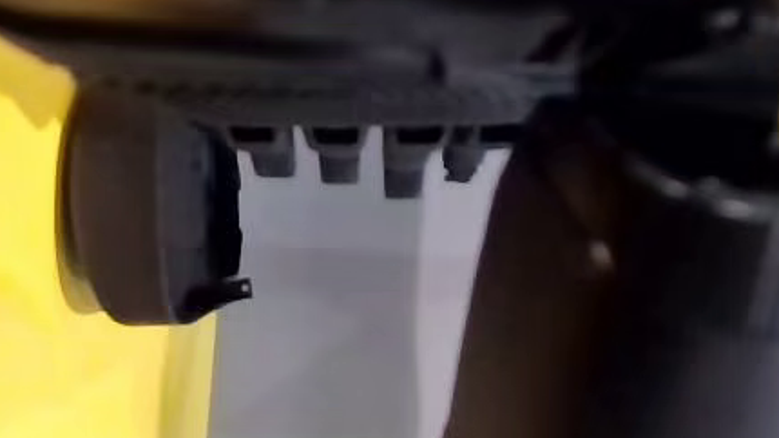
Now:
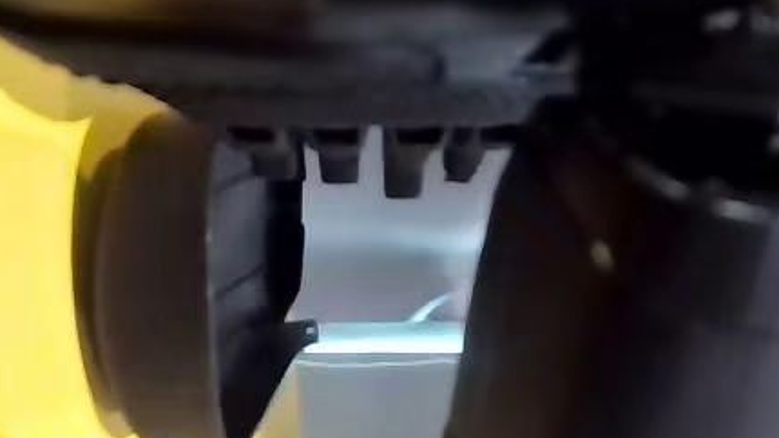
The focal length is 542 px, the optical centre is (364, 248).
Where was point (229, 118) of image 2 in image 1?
on the gripper
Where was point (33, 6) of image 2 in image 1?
on the gripper
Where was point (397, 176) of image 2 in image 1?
on the gripper
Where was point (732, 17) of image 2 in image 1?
on the gripper
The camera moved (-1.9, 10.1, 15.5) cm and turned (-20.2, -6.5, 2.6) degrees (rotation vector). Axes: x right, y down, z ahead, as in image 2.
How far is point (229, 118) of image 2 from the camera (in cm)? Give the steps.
Same point in image 1: it moves with the camera, so can't triangulate
Estimated depth ≈ 7.8 cm
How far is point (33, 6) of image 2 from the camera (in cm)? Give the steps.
Same point in image 1: it moves with the camera, so can't triangulate
Estimated depth ≈ 4.8 cm
